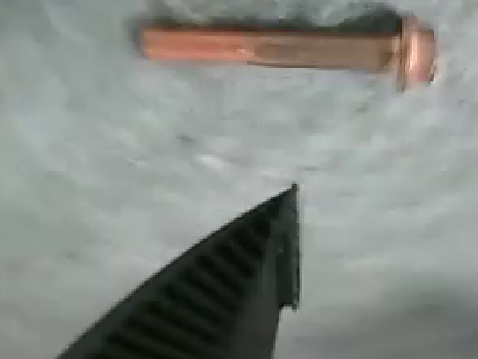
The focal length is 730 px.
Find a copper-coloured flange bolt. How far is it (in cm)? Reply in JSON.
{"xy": [406, 54], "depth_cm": 18.5}
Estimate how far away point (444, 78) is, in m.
0.198
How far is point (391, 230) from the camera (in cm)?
22.3
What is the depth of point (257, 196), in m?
0.212
